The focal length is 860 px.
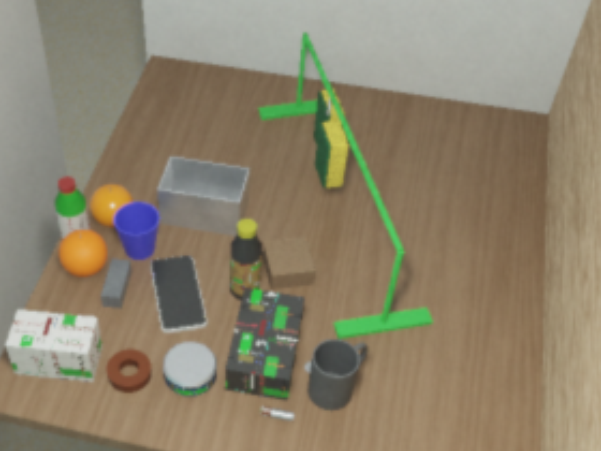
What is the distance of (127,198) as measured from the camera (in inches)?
59.81

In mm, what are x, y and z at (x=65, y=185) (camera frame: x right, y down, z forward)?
(-393, -67, 1415)

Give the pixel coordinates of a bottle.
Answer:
(245, 258)

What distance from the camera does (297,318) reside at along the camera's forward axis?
53.59 inches

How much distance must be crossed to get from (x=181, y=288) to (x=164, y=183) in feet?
0.672

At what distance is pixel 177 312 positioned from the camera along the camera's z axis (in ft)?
4.646

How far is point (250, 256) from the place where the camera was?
137.5 centimetres

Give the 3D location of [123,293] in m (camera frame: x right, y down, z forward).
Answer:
(-0.298, 0.113, 1.422)

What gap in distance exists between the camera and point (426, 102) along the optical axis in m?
1.851

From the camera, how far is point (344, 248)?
1554 millimetres

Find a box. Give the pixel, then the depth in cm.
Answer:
(54, 344), 126.7 cm

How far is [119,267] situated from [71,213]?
0.399 ft

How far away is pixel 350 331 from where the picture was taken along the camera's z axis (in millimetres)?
1411

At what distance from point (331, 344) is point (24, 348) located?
467 millimetres

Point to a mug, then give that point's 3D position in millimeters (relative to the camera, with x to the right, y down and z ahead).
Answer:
(335, 364), at (54, 216, 1343)

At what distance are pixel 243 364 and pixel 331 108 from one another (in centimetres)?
53.8

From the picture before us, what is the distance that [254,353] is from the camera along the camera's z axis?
4.296 feet
